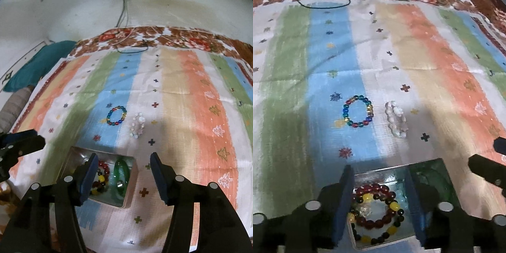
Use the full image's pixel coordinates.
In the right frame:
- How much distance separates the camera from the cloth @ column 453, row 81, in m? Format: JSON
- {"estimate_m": 0.434}
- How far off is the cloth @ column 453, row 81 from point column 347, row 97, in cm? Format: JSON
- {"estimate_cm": 26.1}
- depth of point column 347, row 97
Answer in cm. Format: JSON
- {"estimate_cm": 35.7}
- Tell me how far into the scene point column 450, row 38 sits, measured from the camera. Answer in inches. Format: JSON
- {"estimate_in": 22.2}
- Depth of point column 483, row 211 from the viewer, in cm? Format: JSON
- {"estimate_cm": 26.9}
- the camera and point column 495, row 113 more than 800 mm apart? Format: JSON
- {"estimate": false}
